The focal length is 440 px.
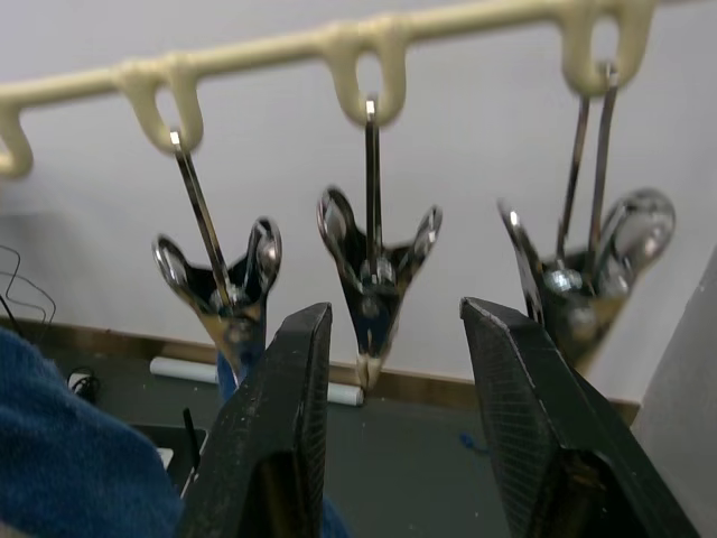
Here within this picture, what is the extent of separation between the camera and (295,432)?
0.205 feet

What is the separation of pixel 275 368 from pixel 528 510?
0.153 ft

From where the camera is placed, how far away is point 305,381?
0.233ft

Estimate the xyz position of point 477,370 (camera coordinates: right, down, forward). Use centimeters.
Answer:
(2.7, 2.3, 9.8)

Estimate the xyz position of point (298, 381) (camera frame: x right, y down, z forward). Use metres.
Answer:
(-0.010, 0.019, 0.071)

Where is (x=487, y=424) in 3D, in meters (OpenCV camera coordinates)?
(0.026, 0.032, 0.088)

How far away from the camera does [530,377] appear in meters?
0.070

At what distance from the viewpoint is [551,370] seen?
0.071 meters

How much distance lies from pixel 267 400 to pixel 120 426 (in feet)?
0.543

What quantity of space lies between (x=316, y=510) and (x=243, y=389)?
0.072 ft

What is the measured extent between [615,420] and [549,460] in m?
0.012

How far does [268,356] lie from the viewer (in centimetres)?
7.7

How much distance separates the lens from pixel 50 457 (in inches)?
6.26

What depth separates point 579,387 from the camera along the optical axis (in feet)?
0.222

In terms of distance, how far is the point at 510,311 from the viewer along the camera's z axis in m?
0.090

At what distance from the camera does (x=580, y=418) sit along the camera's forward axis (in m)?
0.063

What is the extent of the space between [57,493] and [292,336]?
0.457ft
